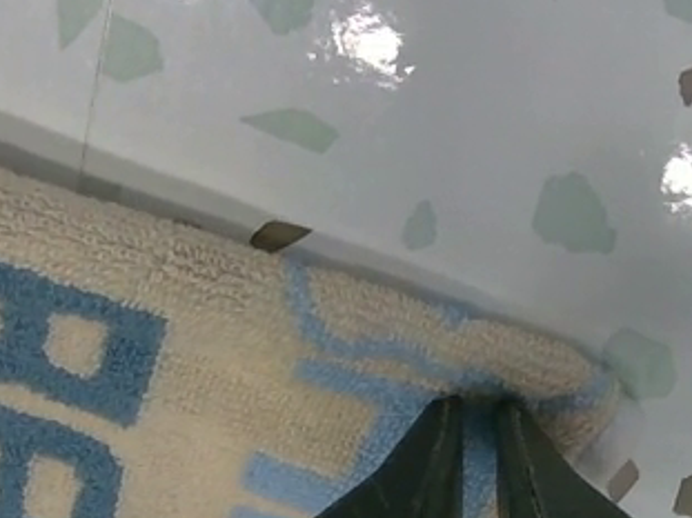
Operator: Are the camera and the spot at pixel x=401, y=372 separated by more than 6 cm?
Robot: yes
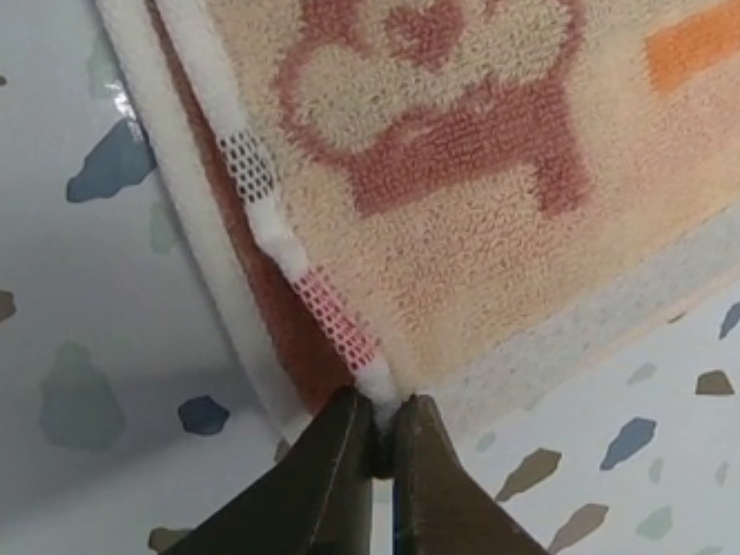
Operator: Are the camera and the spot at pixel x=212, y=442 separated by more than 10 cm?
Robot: yes
